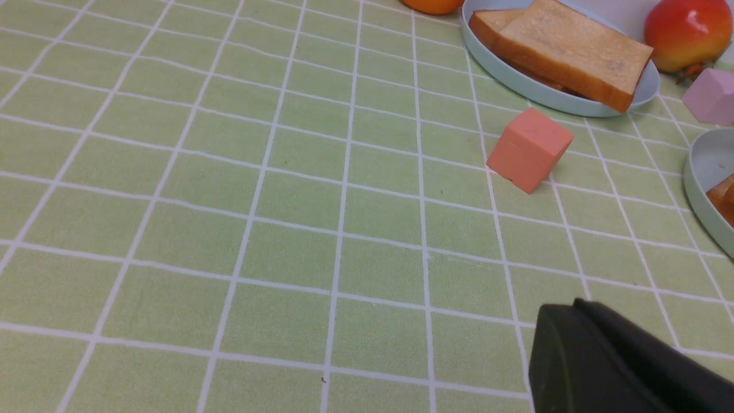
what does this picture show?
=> a tiled surface seen from a gripper's camera, with some plates of food and a couple of blocks off to the right.
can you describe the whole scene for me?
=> it's a tabletop covered in pale green tiles with light grout lines, mostly empty in the middle. toward the top right there's a plate with bread on it, a small block, a round red and yellow fruit-like thing and part of another plate. a dark gripper part pokes in at the bottom right.
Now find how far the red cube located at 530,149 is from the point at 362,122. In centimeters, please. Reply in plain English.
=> About 10.7 cm.
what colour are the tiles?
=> they're a pale green.
